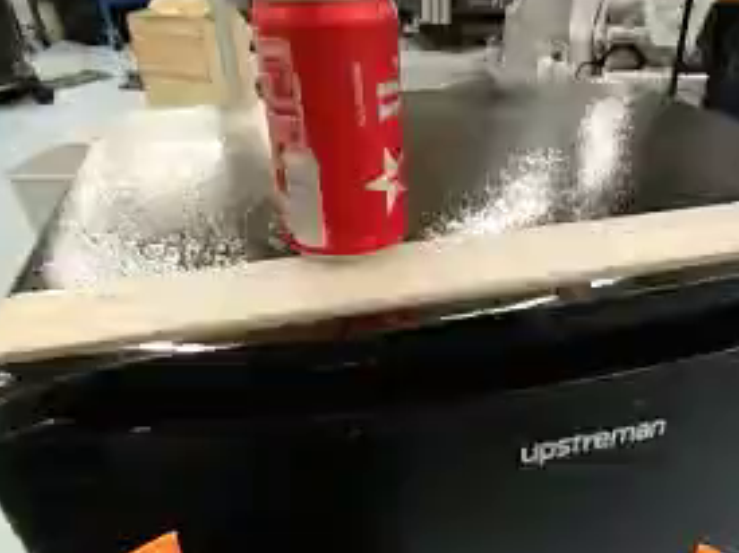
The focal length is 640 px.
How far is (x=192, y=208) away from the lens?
39.4 cm

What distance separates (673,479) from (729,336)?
0.08m

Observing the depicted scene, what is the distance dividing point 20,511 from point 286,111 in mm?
180

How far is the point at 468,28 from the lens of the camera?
6.09 m

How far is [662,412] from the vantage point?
0.27m

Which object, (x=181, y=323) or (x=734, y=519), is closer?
(x=181, y=323)

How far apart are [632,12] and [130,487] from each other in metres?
2.75

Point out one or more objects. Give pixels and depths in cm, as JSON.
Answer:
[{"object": "shut fridge", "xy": [635, 143], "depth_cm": 45.2}, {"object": "can", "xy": [331, 130], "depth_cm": 27.7}]

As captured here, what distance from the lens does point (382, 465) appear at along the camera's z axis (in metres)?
0.26

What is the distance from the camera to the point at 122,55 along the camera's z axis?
6.32 meters

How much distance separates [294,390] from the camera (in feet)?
0.84

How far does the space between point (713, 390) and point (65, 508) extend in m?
0.27

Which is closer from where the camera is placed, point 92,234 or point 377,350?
point 377,350

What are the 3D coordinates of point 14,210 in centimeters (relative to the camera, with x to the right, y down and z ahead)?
(-142.0, -23.5, 287.9)

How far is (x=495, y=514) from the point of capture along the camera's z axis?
0.910 feet

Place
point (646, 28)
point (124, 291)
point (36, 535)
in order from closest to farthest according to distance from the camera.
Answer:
point (36, 535) → point (124, 291) → point (646, 28)

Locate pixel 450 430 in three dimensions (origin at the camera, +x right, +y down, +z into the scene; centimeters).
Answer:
(3.2, 6.3, 25.4)

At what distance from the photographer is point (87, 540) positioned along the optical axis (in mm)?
248
